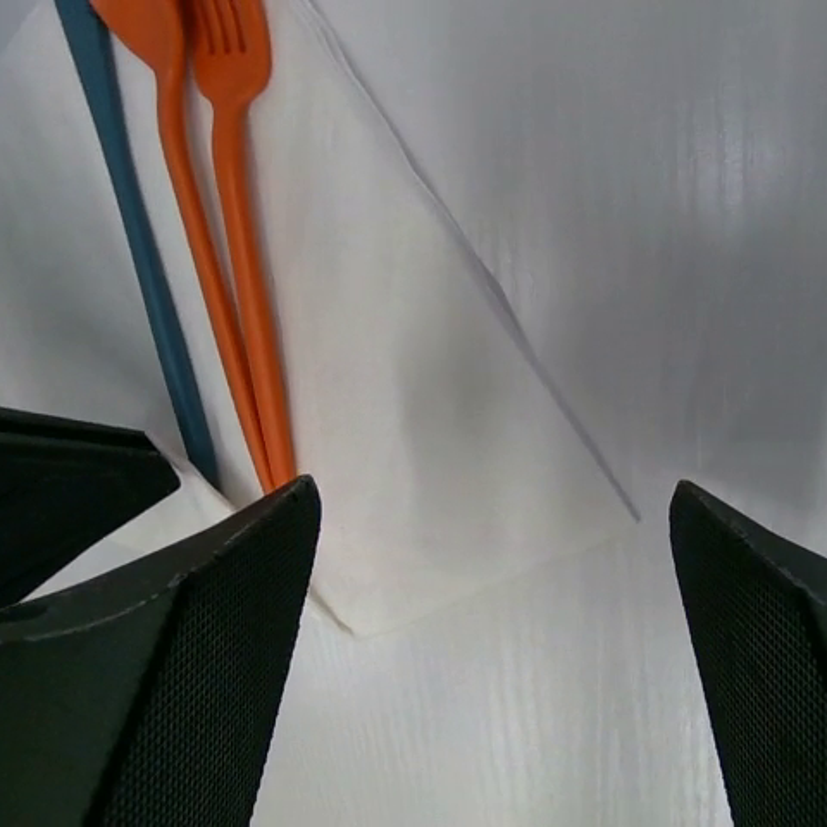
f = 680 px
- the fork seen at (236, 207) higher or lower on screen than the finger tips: higher
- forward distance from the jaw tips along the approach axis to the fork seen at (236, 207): 7.0 centimeters
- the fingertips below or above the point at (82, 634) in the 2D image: above
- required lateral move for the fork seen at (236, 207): left
